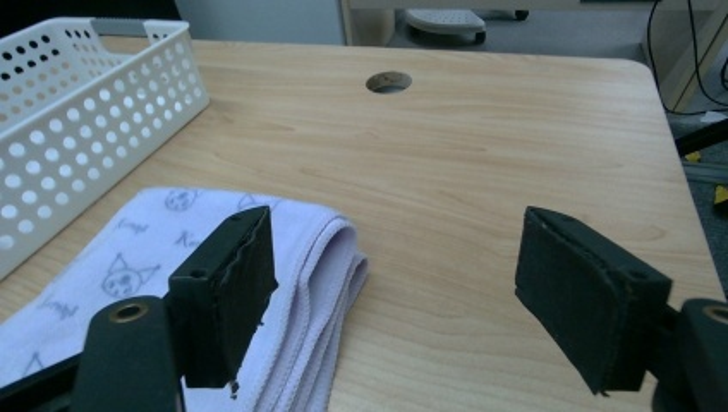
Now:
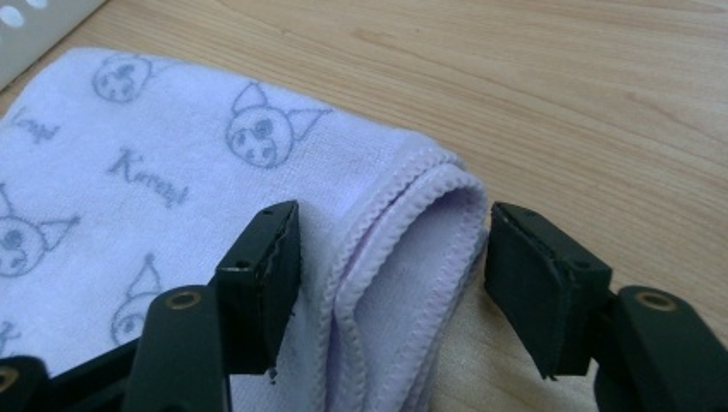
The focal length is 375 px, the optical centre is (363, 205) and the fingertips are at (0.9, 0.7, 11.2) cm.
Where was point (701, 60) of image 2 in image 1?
[473, 173]
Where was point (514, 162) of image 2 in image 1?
[385, 228]
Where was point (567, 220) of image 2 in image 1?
[410, 252]
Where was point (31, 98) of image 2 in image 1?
[128, 213]
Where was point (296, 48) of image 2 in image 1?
[266, 180]
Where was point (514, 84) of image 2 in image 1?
[386, 190]
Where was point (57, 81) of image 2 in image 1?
[143, 204]
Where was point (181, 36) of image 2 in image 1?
[195, 177]
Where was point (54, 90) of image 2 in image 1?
[142, 208]
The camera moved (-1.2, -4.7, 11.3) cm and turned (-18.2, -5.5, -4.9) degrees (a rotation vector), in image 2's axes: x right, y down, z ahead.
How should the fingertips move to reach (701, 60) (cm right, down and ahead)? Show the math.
Match in image 1: (473, 173)
Lens distortion: small
Without the rotation = (473, 173) rotated by (18.2, 5.5, 4.9) degrees = (532, 55)
Shift in x = 532 - 701 = -169 px
Pixels from centre = 532 - 363 = 169 px
Depth = (focal length * move right - pixels from centre * move ahead) / shift = (375 * (-1.2) - 169 * 11.3) / (-169) = (-450 - 1909.7) / (-169) = -2359.7 / (-169) = 14.0 cm
Right of the camera = (x - centre x) * depth / focal length = (701 - 363) * 14.0 / 375 = 12.6 cm
Down from the camera = (y - centre y) * depth / focal length = (60 - 205) * 14.0 / 375 = -5.4 cm
From the fingertips = (right, down, depth) - fingertips = (12.6, -5.4, 14.0) - (0.9, 0.7, 11.2) = (11.7, -6.1, 2.8) cm
Between the fingers? no
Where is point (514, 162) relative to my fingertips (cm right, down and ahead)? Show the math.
Match in image 1: (385, 228)
Lens distortion: small
Without the rotation = (385, 228) rotated by (18.2, 5.5, 4.9) degrees = (426, 110)
Shift in x = 426 - 514 = -88 px
Pixels from centre = 426 - 363 = 63 px
Depth = (focal length * move right - pixels from centre * move ahead) / shift = (375 * (-1.2) - 63 * 11.3) / (-88) = (-450 - 711.9) / (-88) = -1161.9 / (-88) = 13.2 cm
Right of the camera = (x - centre x) * depth / focal length = (514 - 363) * 13.2 / 375 = 5.3 cm
Down from the camera = (y - centre y) * depth / focal length = (162 - 205) * 13.2 / 375 = -1.5 cm
From the fingertips = (right, down, depth) - fingertips = (5.3, -1.5, 13.2) - (0.9, 0.7, 11.2) = (4.4, -2.2, 2.0) cm
Between the fingers? no
